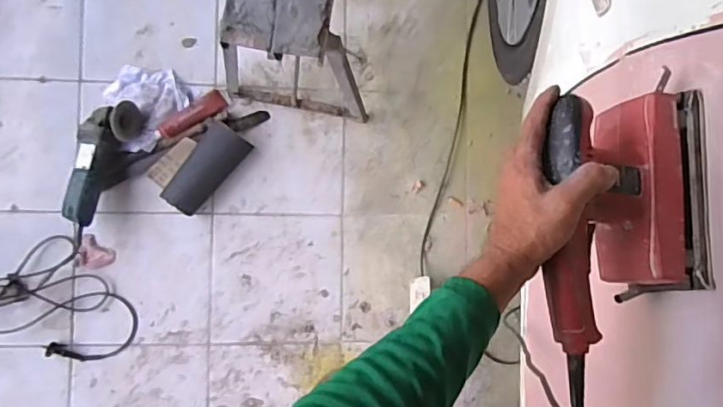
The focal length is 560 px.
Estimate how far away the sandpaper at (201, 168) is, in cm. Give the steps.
Edge pixels: (237, 132), (171, 206)
Physical span ≈ 22.4 cm
Span in pixels = √((237 - 171)² + (206 - 132)²) = 99 px
Distance from the camera = focal length × physical span / span in pixels = 560 × 22.4 / 99 = 126.7 cm
